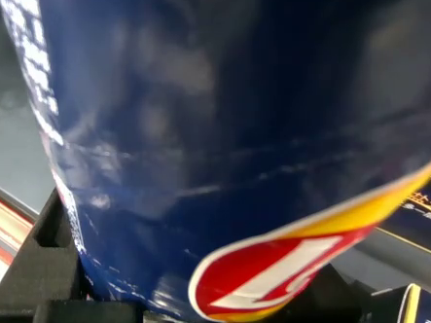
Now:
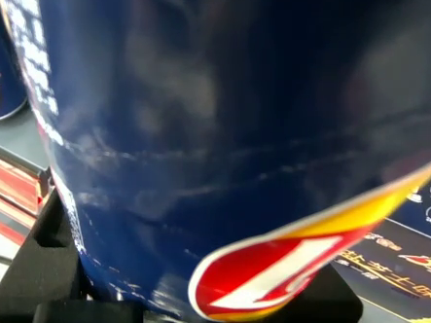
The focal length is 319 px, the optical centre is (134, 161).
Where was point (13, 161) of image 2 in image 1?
hidden
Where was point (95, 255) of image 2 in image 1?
on the gripper
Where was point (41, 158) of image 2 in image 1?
hidden
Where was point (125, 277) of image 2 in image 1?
on the gripper
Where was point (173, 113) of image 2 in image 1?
on the gripper
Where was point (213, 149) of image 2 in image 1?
on the gripper
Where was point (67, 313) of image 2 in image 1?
on the gripper
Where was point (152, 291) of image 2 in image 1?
on the gripper
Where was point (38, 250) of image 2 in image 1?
on the gripper
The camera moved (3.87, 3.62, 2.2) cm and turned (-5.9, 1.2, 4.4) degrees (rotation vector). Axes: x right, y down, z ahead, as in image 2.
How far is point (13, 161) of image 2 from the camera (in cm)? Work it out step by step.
In image 1: hidden, so can't triangulate
Estimated depth ≈ 29.8 cm
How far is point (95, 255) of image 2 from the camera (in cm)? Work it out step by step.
In image 1: it moves with the camera, so can't triangulate
Estimated depth ≈ 6.8 cm
